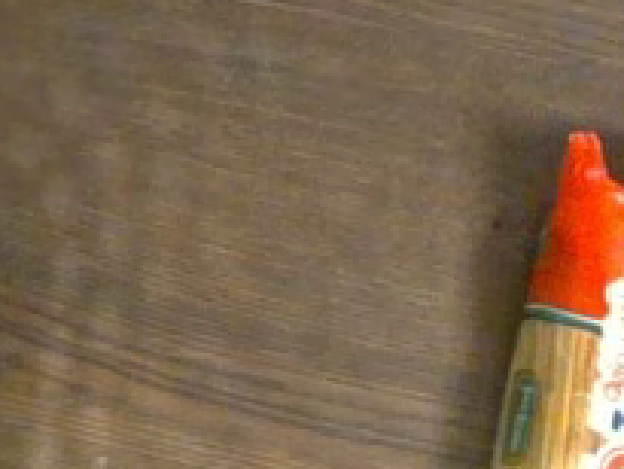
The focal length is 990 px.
**How far off is point <202, 236> from whoever took this picture in millimeters? A rough figure will do.**
387 millimetres

**what is distance of point <515, 379> to the camera
Measure in millimeters. A rough figure will do.**
364 millimetres

**What is the Euclidean distance between point <31, 89> and point <147, 248> in millimeters? A rough figure will do.**
82 millimetres

**depth of point <31, 89>
Measure in millimeters. A rough figure will do.**
396 millimetres

**What's the camera depth reading for point <564, 150> in millimeters? A rough figure will do.**
399 millimetres

**how far apart point <394, 114> and point <564, 150>
Measure in millimeters. A rough figure will do.**
68 millimetres

**depth from camera for point <515, 129>
Measure in millimeters. A rough figure will do.**
400 millimetres

**What's the camera depth reading for point <147, 248> in millimeters? A rough figure will do.**
384 millimetres

